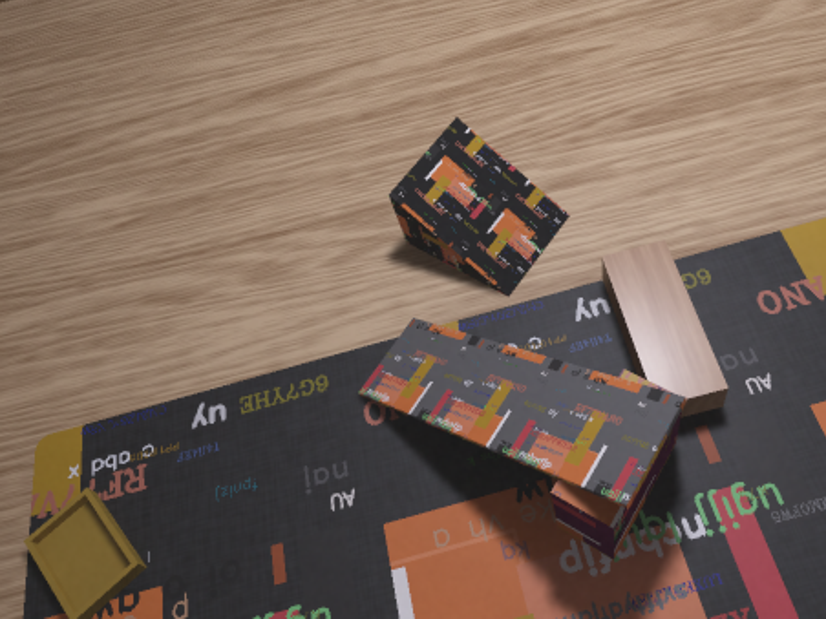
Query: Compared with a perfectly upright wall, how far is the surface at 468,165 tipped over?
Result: Approximately 58°
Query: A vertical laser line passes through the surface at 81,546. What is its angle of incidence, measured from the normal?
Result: Approximately 0°
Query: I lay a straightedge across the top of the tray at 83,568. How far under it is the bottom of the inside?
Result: Approximately 0.008m
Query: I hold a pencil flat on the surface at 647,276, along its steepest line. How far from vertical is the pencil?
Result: Approximately 90°
